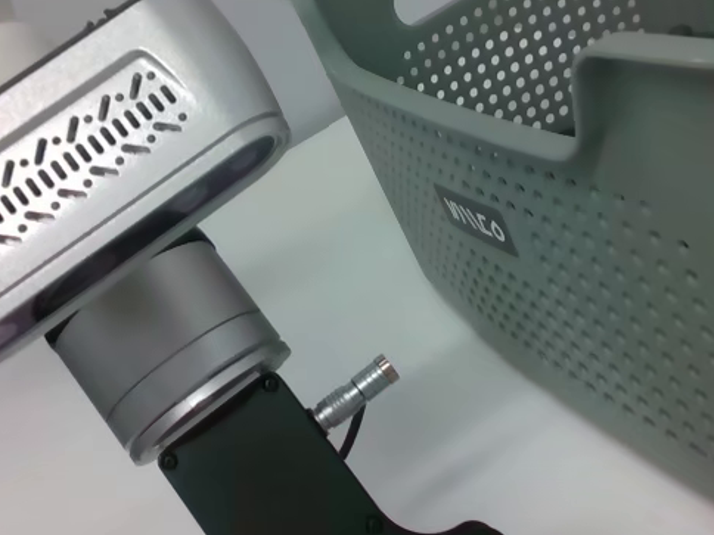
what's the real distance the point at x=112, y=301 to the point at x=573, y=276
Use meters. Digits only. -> 0.152
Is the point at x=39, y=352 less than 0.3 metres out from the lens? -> nope
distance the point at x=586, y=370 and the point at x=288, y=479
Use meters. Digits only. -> 0.138
